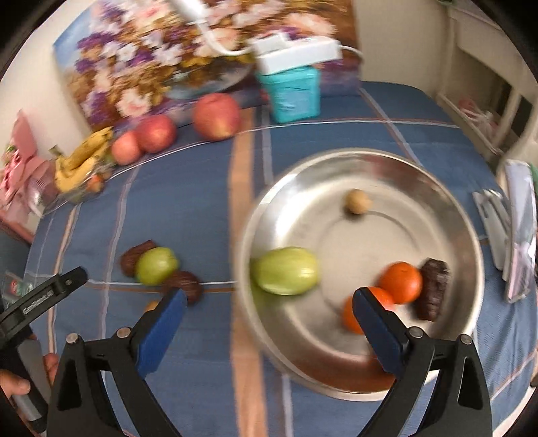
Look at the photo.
| true length of the green fruit located at <288, 270> | 5cm |
| breadth of the green fruit located at <288, 270> | 4cm |
| depth to the round dark wrinkled date located at <185, 281> | 17cm |
